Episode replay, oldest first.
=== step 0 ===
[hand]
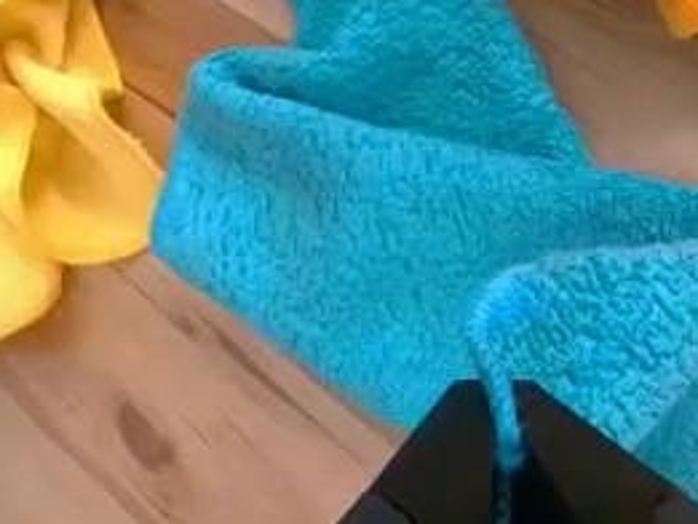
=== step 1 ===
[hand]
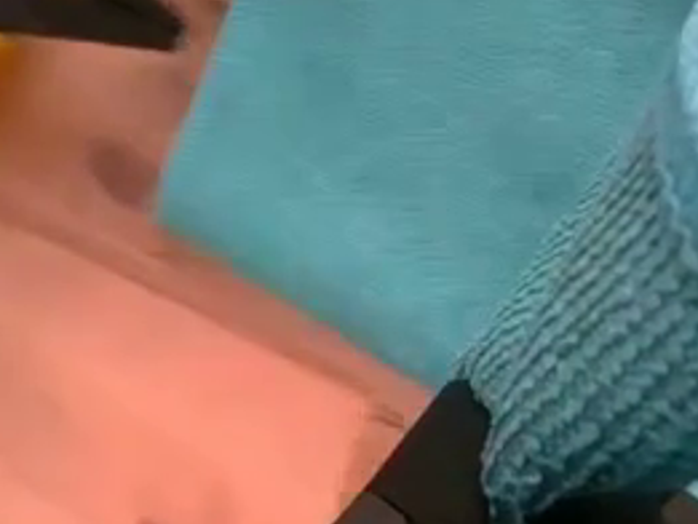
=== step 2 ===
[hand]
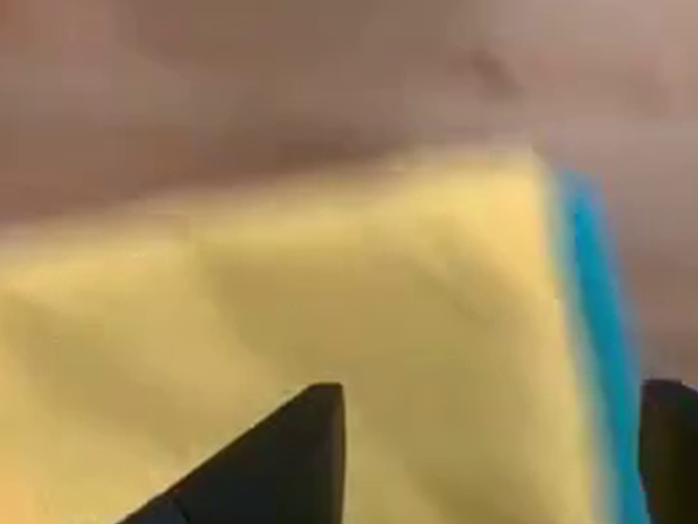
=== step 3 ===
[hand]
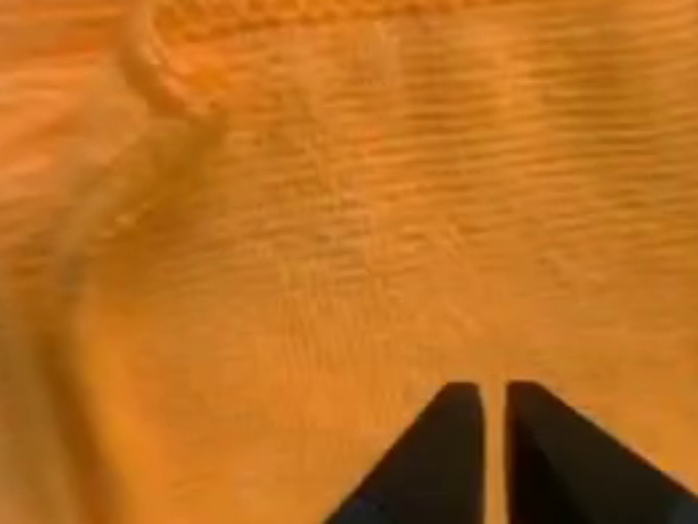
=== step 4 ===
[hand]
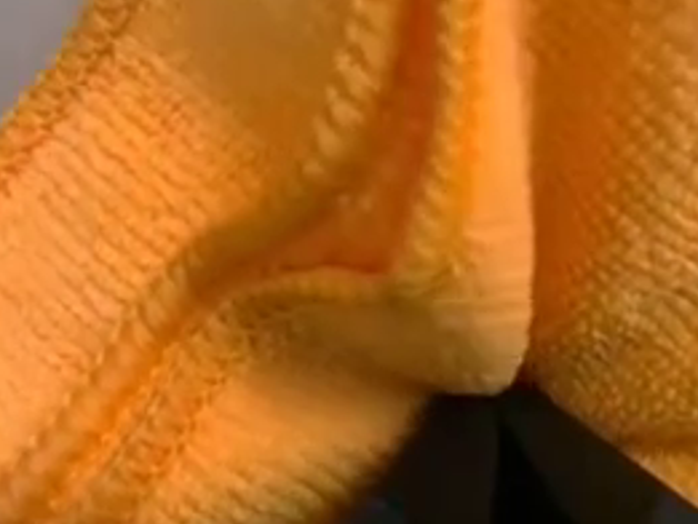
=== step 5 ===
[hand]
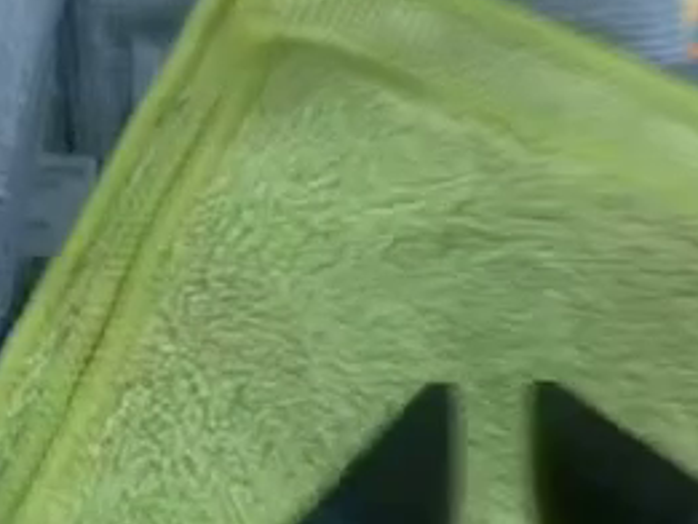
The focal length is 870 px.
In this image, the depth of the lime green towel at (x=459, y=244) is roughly 14.0 centimeters.
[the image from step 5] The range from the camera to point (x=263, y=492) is 14.0 centimeters.
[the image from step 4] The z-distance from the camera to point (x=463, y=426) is 8.9 centimeters.
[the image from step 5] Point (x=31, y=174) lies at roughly 15.6 centimeters from the camera.
